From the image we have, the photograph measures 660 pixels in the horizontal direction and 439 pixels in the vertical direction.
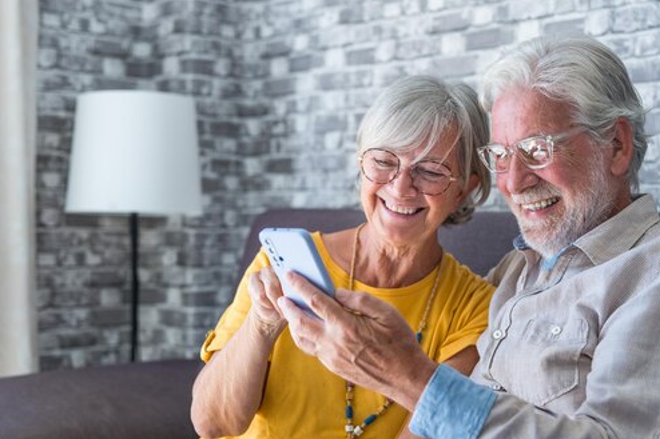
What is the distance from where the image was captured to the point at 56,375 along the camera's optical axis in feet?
8.50

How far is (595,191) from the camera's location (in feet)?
5.44

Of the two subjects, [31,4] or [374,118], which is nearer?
[374,118]

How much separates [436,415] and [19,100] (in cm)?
222

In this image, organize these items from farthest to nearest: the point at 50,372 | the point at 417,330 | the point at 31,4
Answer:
1. the point at 31,4
2. the point at 50,372
3. the point at 417,330

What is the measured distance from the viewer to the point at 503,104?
1713 mm

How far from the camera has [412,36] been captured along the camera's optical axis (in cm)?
302

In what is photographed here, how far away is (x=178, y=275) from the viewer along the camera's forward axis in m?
3.57

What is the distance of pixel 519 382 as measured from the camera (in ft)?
5.20

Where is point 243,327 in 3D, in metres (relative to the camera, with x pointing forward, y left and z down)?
(1.86, 0.15, 0.19)

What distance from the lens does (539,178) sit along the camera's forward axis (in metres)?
1.68

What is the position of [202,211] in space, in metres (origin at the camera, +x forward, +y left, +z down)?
(3.35, 0.41, -0.03)

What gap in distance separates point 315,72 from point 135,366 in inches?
45.0

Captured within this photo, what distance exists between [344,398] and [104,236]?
1.82m

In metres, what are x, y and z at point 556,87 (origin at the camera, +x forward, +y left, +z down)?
(1.64, -0.36, -0.21)

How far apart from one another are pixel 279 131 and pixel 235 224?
14.5 inches

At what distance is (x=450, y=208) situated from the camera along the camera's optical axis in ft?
6.49

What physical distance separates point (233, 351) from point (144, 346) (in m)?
1.86

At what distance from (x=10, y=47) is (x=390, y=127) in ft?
5.66

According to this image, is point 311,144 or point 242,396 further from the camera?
point 311,144

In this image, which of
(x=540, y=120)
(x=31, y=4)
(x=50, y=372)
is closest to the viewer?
(x=540, y=120)

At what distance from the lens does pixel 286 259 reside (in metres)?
1.61
